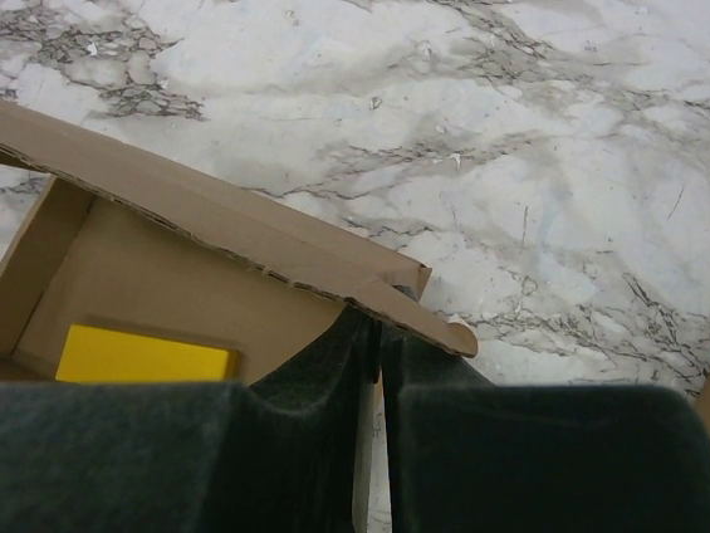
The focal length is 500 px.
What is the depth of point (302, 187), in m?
0.281
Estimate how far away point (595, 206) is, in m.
0.270
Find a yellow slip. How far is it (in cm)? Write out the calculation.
Pixel: (145, 355)
Endpoints: (62, 352), (237, 365)
Span in pixels = √((237 - 62)² + (365 - 352)²) = 175 px
Real span ≈ 8.9 cm
Depth = focal length · real span / span in pixels = 500 · 8.9 / 175 = 25.4 cm
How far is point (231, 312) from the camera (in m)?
0.266
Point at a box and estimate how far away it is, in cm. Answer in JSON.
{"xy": [151, 269], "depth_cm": 27.2}
